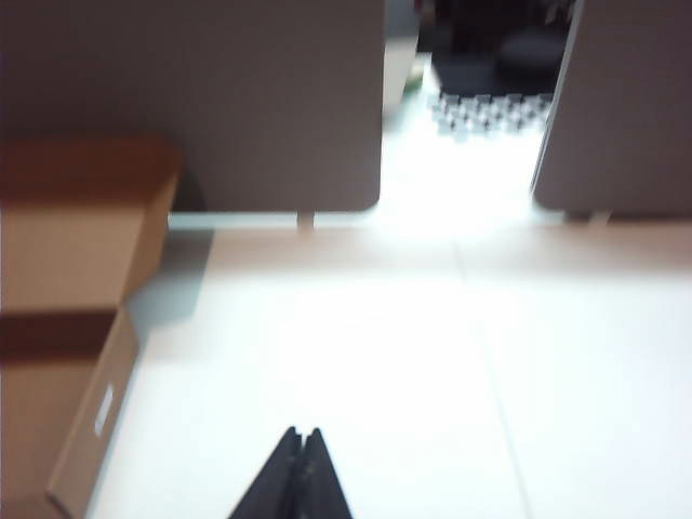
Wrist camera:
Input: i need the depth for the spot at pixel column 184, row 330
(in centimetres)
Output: 53.7 cm
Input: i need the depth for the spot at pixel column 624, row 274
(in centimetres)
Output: 61.1 cm
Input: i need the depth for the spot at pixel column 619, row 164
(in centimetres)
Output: 64.1 cm
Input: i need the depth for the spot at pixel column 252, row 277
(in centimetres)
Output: 60.6 cm
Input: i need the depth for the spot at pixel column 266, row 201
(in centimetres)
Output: 64.8 cm
